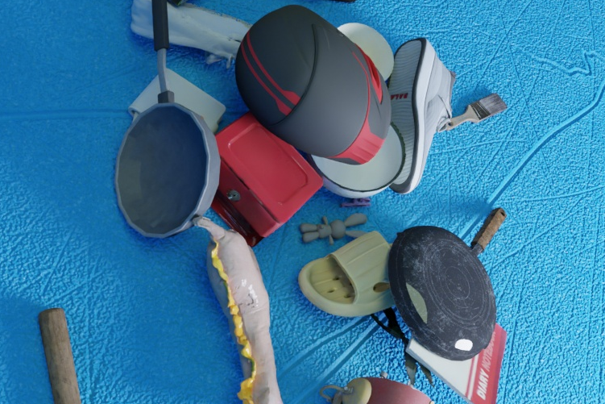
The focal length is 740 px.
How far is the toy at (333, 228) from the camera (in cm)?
110.5
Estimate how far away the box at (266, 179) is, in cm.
104.6
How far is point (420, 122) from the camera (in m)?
1.169
